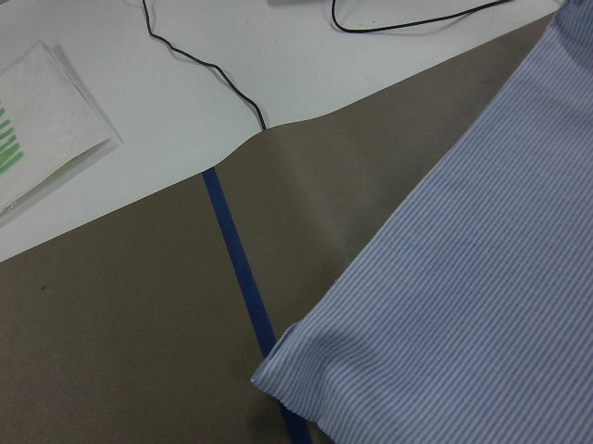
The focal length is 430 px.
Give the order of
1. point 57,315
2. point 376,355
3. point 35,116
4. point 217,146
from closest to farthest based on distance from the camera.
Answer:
point 376,355
point 57,315
point 217,146
point 35,116

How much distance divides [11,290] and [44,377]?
0.255ft

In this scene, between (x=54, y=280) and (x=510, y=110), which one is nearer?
(x=510, y=110)

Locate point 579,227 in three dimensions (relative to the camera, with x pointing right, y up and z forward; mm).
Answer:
(151, -1, 229)

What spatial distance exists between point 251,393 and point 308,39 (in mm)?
443

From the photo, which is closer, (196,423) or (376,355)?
(376,355)

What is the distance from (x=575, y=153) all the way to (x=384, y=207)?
0.380 ft

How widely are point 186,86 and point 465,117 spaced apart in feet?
1.21

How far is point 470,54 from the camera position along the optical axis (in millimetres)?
318

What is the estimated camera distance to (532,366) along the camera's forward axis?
201mm

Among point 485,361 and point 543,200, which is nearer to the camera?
point 485,361

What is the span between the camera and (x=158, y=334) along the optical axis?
0.854ft

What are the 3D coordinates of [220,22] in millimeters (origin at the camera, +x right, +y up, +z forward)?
(-106, 279, 594)

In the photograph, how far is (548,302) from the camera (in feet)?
0.70

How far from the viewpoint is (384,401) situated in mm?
194

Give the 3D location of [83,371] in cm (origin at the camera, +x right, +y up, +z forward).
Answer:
(-12.8, -8.9, 25.9)

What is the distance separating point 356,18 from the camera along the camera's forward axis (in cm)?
53.3

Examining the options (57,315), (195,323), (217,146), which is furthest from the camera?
(217,146)

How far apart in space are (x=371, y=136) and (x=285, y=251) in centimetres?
10.2

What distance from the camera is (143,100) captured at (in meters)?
0.55

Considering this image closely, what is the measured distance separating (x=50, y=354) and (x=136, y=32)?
51.6 centimetres

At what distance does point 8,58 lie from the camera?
67.4 centimetres

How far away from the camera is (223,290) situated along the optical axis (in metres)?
0.27
